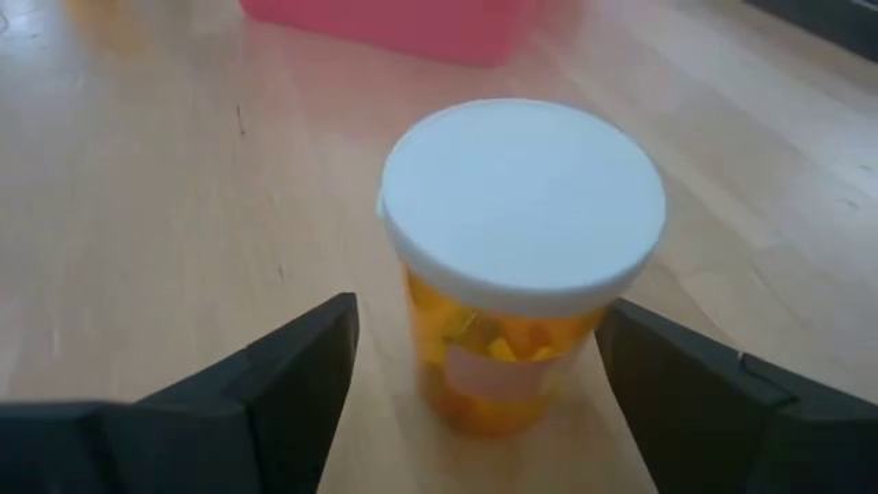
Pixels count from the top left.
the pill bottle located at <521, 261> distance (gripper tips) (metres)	0.049
